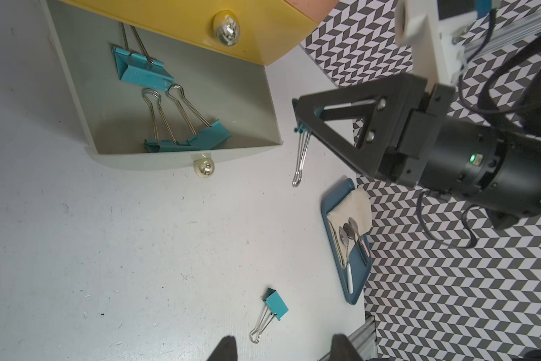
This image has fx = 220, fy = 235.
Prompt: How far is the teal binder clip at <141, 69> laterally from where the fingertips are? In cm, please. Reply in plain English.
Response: Probably 14.3cm to the left.

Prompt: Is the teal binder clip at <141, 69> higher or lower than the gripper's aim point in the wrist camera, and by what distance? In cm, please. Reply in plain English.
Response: The teal binder clip at <141, 69> is 10.7cm up.

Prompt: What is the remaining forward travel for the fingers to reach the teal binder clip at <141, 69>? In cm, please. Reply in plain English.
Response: Approx. 22.1cm.

